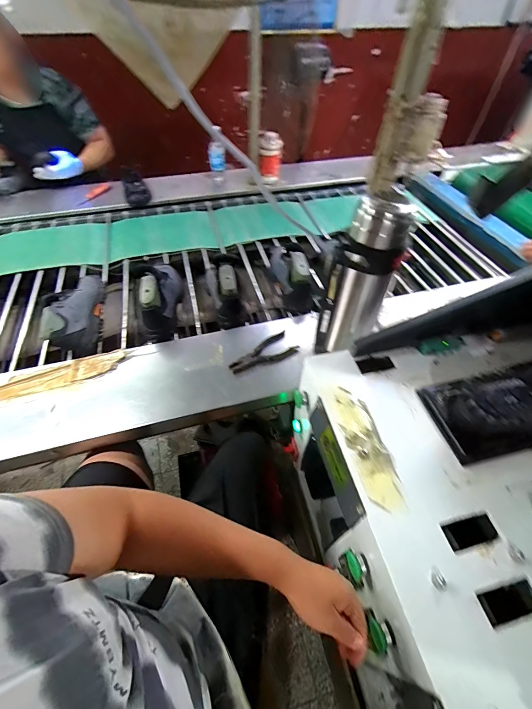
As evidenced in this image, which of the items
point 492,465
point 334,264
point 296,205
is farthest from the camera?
point 296,205

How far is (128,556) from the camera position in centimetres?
38.4

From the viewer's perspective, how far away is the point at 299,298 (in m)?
0.99

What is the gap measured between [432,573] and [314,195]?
1.62m

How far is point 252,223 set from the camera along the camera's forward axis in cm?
160.8

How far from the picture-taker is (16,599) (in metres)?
0.21

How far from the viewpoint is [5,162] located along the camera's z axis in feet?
4.53

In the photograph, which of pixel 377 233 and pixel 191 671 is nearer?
pixel 191 671

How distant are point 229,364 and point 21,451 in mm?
491

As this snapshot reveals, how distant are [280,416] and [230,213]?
1015 mm

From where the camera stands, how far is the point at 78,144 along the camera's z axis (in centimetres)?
170.5

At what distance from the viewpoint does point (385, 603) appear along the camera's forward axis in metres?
0.46

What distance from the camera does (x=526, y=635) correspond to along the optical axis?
383 mm

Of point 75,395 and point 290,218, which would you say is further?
point 290,218

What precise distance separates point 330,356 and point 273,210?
1.18 m

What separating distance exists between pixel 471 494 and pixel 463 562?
99 mm

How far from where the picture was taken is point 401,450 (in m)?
0.52

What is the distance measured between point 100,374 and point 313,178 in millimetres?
1414

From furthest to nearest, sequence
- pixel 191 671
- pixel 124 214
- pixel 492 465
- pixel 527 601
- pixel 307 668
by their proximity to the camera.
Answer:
pixel 124 214, pixel 307 668, pixel 492 465, pixel 527 601, pixel 191 671

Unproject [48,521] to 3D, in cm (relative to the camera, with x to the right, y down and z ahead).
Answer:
(-19.4, 14.9, 28.2)

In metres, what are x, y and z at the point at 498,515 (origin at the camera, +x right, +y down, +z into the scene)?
(0.342, 0.236, 0.465)

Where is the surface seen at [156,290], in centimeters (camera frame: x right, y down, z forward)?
(-30.6, -17.7, 87.9)

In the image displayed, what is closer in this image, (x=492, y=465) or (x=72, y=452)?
(x=492, y=465)
